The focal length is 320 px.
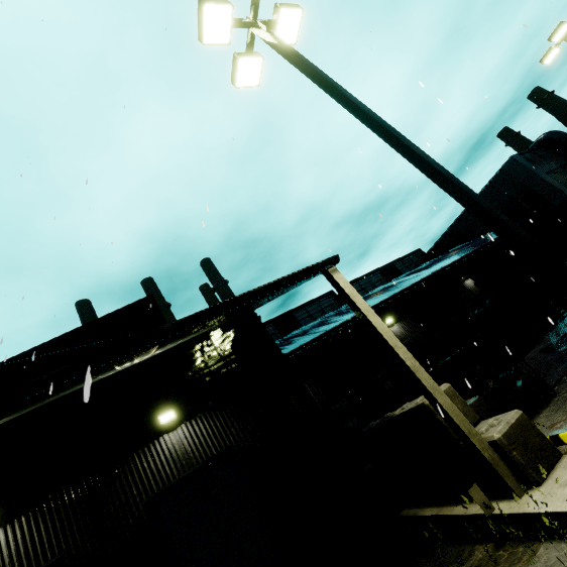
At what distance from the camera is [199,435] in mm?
10354

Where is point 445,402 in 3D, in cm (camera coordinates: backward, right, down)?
(-638, 315, 234)

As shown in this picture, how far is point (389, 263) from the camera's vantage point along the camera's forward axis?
3077 cm

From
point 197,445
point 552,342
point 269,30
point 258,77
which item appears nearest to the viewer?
point 269,30

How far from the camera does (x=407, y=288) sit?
1631 cm

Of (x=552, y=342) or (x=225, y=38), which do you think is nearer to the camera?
(x=225, y=38)

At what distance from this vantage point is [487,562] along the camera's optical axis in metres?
5.53

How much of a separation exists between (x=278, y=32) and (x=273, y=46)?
117cm

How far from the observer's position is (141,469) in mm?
9436

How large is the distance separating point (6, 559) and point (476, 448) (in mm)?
11302

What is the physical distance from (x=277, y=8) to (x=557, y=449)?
10.4 meters

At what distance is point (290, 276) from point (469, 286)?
81.1 feet

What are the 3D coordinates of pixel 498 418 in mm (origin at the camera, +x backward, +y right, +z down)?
(-6589, 4320, 2732)

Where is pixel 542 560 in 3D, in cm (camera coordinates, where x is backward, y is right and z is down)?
(-474, 376, 405)

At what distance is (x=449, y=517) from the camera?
264 inches

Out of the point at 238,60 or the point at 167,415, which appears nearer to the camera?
the point at 238,60

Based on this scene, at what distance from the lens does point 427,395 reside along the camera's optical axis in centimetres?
654

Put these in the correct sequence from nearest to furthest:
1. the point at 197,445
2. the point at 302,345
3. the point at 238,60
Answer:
the point at 238,60 → the point at 197,445 → the point at 302,345

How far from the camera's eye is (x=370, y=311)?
7310 millimetres

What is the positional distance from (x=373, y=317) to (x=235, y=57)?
259 inches

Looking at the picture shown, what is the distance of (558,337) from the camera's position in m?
14.5

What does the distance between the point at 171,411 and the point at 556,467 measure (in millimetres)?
9758

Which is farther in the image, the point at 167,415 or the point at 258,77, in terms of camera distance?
the point at 167,415
